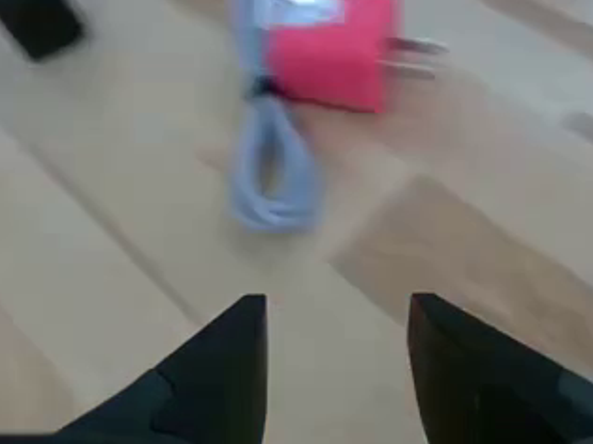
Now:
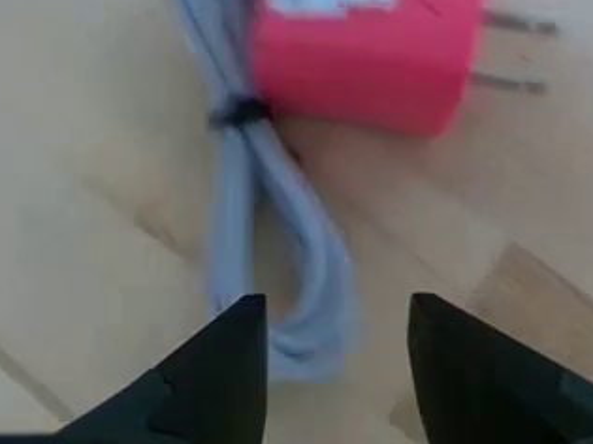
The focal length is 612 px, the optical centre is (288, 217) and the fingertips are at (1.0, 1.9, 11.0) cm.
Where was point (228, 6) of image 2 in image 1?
[259, 36]
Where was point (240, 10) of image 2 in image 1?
[264, 36]
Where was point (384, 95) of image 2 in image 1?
[338, 73]
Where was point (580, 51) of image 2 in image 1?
[462, 69]
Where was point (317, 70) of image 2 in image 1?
[301, 58]
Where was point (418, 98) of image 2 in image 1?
[356, 78]
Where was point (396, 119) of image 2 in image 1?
[348, 96]
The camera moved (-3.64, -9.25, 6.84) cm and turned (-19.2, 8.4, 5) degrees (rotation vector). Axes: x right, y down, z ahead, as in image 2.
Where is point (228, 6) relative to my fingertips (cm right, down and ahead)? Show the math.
In image 1: (259, 36)
Lens distortion: small
Without the rotation = (259, 36) rotated by (19.2, -8.4, -5) degrees = (124, -221)
Parallax in y = -221 − 6 = -227 px
Pixels from centre = -221 − 217 = -438 px
Depth = (focal length × move down − pixels from centre × move ahead) ÷ parallax = (612 × (-9.25) − (-438) × 6.84) ÷ (-227) = (-5661 − (-2995.92)) ÷ (-227) = -2665.08 ÷ (-227) = 11.7 cm
Right of the camera = (x − centre x) × depth ÷ focal length = (228 − 288) × 11.7 ÷ 612 = -1.1 cm
Down from the camera = (y − centre y) × depth ÷ focal length = (6 − 217) × 11.7 ÷ 612 = -4.0 cm
From the fingertips = (right, down, depth) − fingertips = (-1.1, -4.0, 11.7) − (1.0, 1.9, 11.0) = (-2.1, -5.9, 0.7) cm
Between the fingers? no
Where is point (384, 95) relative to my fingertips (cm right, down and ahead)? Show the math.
In image 1: (338, 73)
Lens distortion: small
Without the rotation = (338, 73) rotated by (19.2, -8.4, -5) degrees = (223, -173)
Parallax in y = -173 − 95 = -268 px
Pixels from centre = -173 − 217 = -390 px
Depth = (focal length × move down − pixels from centre × move ahead) ÷ parallax = (612 × (-9.25) − (-390) × 6.84) ÷ (-268) = (-5661 − (-2667.6)) ÷ (-268) = -2993.4 ÷ (-268) = 11.2 cm
Right of the camera = (x − centre x) × depth ÷ focal length = (384 − 288) × 11.2 ÷ 612 = 1.8 cm
Down from the camera = (y − centre y) × depth ÷ focal length = (95 − 217) × 11.2 ÷ 612 = -2.2 cm
From the fingertips = (right, down, depth) − fingertips = (1.8, -2.2, 11.2) − (1.0, 1.9, 11.0) = (0.8, -4.1, 0.2) cm
Between the fingers? no
